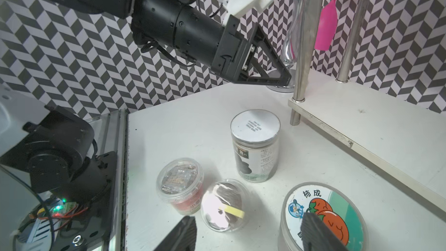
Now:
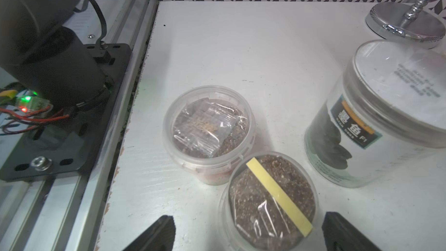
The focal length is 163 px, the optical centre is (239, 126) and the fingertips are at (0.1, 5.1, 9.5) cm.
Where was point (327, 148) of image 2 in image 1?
[241, 165]
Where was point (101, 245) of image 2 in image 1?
out of view
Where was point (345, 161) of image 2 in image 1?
[249, 168]
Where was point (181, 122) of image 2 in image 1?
[165, 181]
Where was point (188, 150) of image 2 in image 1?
[170, 193]
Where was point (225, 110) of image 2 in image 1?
[186, 168]
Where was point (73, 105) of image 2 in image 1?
[89, 200]
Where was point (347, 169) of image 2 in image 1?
[252, 172]
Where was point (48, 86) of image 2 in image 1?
[73, 192]
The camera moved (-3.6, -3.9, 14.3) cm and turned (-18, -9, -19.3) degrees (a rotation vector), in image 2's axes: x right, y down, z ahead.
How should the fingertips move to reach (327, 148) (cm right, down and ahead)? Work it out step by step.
Same point in image 1: (241, 165)
Lens distortion: small
Without the rotation = (241, 165) rotated by (18, 9, 19.3) degrees = (262, 117)
Parallax in x = 262 − 327 = -65 px
Pixels from centre = 262 − 239 = 23 px
Depth = (focal length × move right − pixels from centre × move ahead) / parallax = (163 × (-3.6) − 23 × 14.3) / (-65) = (-586.8 − 328.9) / (-65) = -915.7 / (-65) = 14.1 cm
Right of the camera = (x − centre x) × depth / focal length = (327 − 239) × 14.1 / 163 = 7.6 cm
Down from the camera = (y − centre y) × depth / focal length = (148 − 126) × 14.1 / 163 = 1.9 cm
Offset = (right, down, depth) − fingertips = (7.6, 1.9, 14.1) − (0.1, 5.1, 9.5) = (7.5, -3.2, 4.6) cm
Between the fingers? no
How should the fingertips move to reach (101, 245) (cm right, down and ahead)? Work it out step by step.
Same point in image 1: out of view, so can't triangulate
Depth ≈ 13.0 cm
Right of the camera ≈ -11.2 cm
Down from the camera ≈ 8.9 cm
Offset = (right, down, depth) − fingertips = (-11.2, 8.9, 13.0) − (0.1, 5.1, 9.5) = (-11.3, 3.8, 3.5) cm
Between the fingers? no
